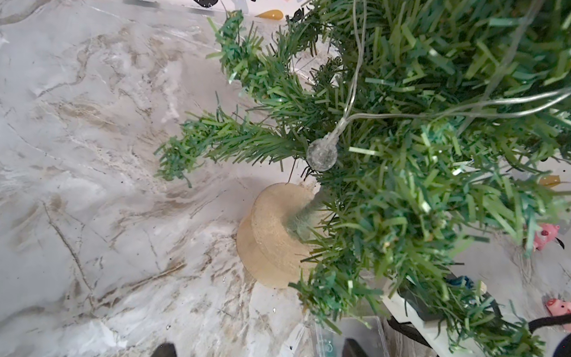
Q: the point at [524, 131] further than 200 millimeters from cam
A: No
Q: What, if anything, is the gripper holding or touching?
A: Nothing that can be clearly seen
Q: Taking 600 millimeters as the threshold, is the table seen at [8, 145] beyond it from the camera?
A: No
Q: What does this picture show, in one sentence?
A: It shows a close view from above of a miniature artificial tree with a clear light wire on its branches, standing on a marbled surface.
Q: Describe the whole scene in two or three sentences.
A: A small artificial green tree with a round, light wooden-looking base is seen from above on a white and brown marbled surface. A clear wire with a round bulb-like bead runs across its branches. Small colourful objects, including pink and orange-yellow ones, are partly visible around the edges.
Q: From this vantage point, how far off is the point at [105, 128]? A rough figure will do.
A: 308 millimeters
